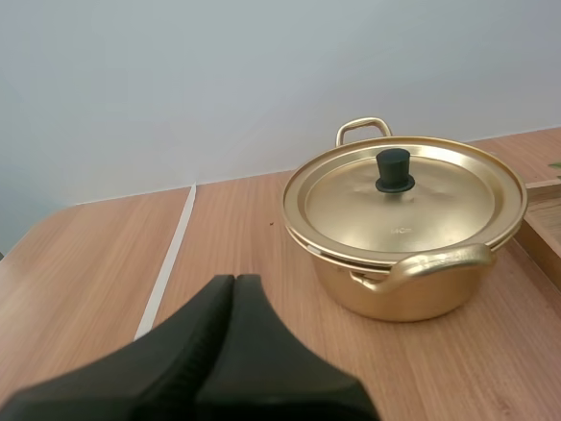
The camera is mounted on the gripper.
Q: Where along the depth axis is the small knob near (393, 169), counting from the camera? Answer in millimeters.
A: 260
Q: Tell me how far into the scene point (243, 229) sits, measured from the camera. Answer in millimeters.
A: 401
Q: Which one is closer to the lens, the lid near (429, 206) or point (264, 7), in this image?
A: lid near (429, 206)
